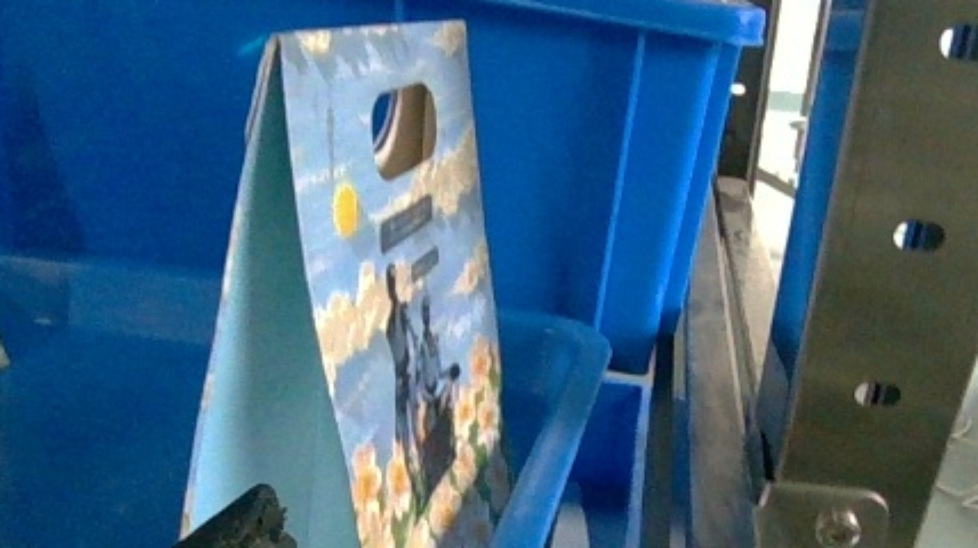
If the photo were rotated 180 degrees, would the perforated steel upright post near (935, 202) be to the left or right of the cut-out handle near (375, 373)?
left
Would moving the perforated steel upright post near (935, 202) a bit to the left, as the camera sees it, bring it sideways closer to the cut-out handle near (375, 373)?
yes
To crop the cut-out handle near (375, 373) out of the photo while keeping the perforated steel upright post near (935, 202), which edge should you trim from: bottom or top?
bottom
